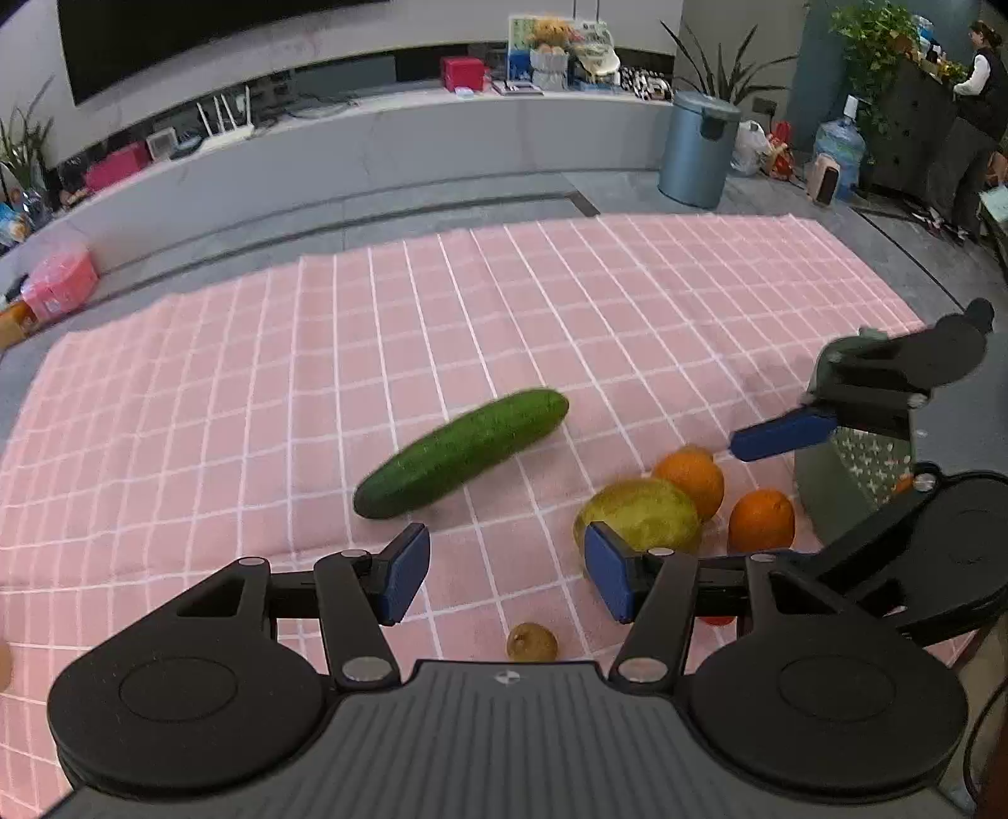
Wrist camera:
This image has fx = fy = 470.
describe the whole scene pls A table covered in a cloth with white grid lines has a green cucumber, a large yellow-green fruit, some orange fruits and a small brown round item on it. Dark robot grippers with blue finger pads reach in from the bottom and right. Behind the table are a long low ledge with assorted items, a grey-blue bin, plants and a person standing at the far right.
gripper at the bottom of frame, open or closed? It's open.
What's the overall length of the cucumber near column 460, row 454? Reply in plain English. The longest side of the cucumber near column 460, row 454 is approximately 154 millimeters.
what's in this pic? A gripper's view of a table with a pink checked cloth, holding a cucumber and several fruits, with a second robot gripper on the right.
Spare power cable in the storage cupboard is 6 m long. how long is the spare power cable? 6 m
